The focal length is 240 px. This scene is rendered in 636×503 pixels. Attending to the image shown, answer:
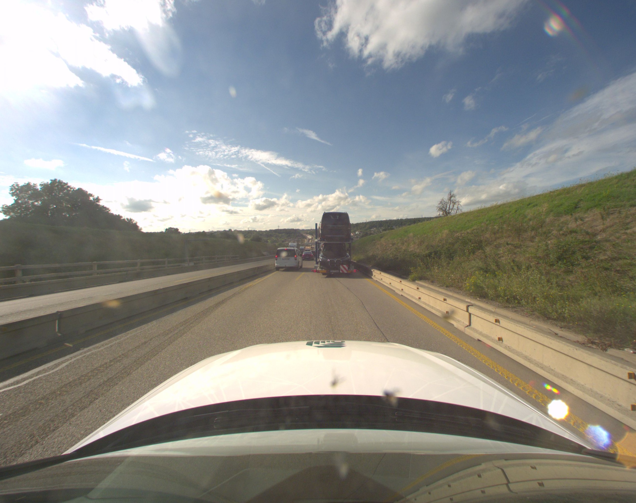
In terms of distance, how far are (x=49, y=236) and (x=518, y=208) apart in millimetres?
70927

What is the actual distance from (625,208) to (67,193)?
368 feet

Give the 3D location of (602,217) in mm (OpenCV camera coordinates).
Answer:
(11942, -1366, 10134)

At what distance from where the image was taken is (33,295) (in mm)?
9461

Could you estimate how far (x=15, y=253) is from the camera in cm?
3546

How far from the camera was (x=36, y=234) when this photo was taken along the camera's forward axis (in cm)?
4215

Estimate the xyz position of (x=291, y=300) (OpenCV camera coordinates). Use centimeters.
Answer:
(-95, 152, 726)

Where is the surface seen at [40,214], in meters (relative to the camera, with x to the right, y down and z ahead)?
(-84.57, -10.40, 71.34)

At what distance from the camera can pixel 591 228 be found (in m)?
10.7

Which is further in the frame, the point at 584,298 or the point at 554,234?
the point at 554,234

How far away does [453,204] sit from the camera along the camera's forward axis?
73.4m

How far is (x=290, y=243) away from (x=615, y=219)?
69.1 metres

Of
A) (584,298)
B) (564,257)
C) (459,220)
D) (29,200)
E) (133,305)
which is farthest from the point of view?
(29,200)

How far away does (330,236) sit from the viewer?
1400 centimetres

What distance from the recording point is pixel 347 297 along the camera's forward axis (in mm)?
7628

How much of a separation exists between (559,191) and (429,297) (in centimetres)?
1948

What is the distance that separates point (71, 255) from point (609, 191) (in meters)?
68.3

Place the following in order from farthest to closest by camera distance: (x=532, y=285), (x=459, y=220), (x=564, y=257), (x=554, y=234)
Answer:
(x=459, y=220) > (x=554, y=234) > (x=564, y=257) > (x=532, y=285)

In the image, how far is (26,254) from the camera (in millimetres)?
36768

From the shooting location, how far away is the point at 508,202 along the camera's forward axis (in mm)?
22856

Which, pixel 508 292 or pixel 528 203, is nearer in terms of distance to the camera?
pixel 508 292

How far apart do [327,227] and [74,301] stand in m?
10.8

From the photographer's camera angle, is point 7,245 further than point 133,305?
Yes
